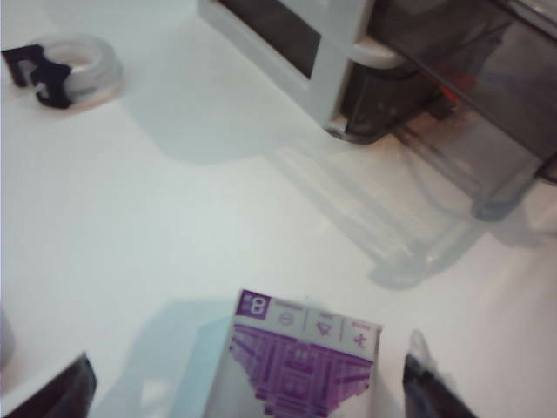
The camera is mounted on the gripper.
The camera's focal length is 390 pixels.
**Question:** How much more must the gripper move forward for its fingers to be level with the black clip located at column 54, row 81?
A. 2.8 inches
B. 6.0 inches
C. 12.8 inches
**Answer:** B. 6.0 inches

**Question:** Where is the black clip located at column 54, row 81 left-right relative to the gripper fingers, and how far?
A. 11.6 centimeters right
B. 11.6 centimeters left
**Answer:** B. 11.6 centimeters left

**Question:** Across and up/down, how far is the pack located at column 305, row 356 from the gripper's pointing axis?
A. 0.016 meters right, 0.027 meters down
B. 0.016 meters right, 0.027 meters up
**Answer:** A. 0.016 meters right, 0.027 meters down

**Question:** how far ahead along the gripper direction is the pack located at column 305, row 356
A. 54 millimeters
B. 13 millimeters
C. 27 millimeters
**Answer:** C. 27 millimeters

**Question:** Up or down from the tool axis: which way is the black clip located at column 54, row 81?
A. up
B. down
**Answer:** A. up

